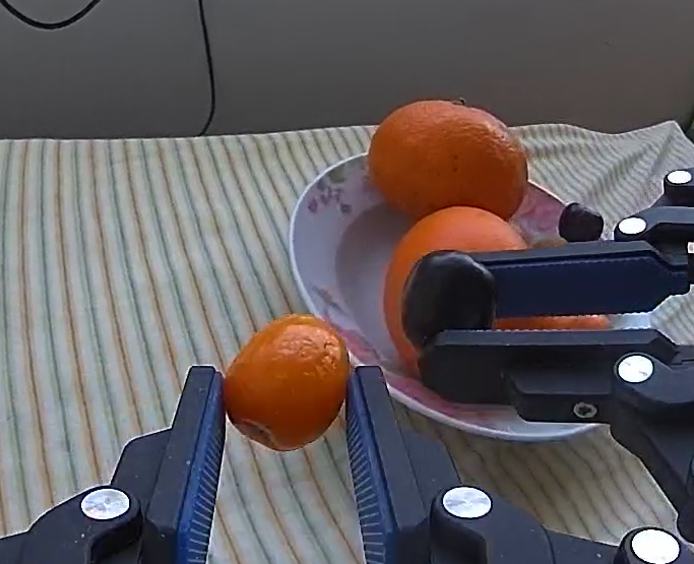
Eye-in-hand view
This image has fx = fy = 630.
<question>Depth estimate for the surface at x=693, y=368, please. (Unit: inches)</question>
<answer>roughly 4 inches</answer>
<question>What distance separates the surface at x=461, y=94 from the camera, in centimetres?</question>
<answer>roughly 65 centimetres</answer>
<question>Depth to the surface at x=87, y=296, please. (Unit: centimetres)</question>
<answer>roughly 25 centimetres</answer>
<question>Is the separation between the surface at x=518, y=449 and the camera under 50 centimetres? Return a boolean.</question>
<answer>true</answer>
